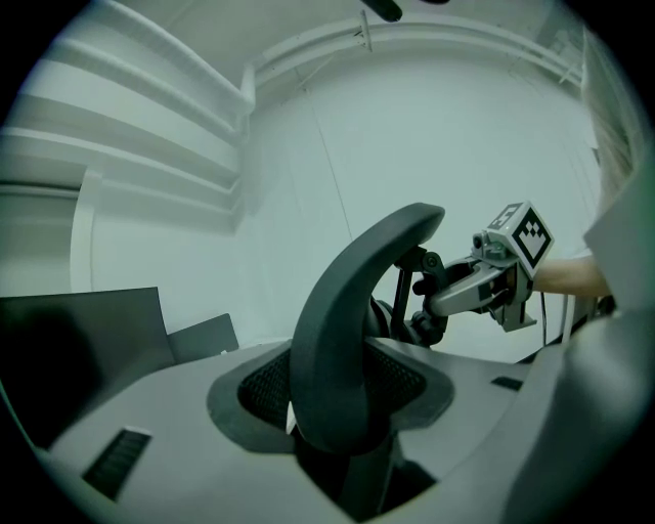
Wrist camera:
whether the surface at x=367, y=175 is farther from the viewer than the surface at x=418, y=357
Yes
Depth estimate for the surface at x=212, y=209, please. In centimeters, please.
99.3
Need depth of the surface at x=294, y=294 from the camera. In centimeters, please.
104.3
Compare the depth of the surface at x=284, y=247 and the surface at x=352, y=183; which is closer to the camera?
surface at x=352, y=183
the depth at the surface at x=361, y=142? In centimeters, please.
89.8
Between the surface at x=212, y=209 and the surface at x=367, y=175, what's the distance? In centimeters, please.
115.6
